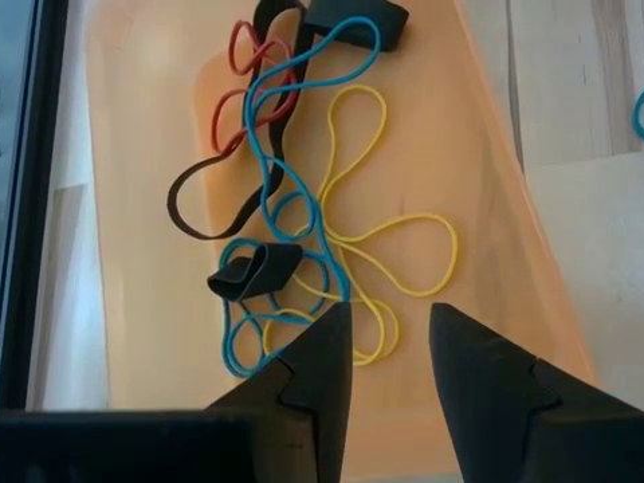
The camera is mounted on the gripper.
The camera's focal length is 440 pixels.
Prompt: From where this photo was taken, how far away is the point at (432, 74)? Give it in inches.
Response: Approximately 8.2 inches.

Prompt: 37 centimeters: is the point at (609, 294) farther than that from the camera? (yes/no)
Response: No.

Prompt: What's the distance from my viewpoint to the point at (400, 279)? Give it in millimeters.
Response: Approximately 201 millimeters.

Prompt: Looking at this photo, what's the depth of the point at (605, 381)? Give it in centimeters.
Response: Approximately 15.5 centimeters.

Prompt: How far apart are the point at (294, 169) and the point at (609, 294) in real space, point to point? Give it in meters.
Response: Approximately 0.161 meters.

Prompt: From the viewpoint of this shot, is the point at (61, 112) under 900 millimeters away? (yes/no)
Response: Yes.

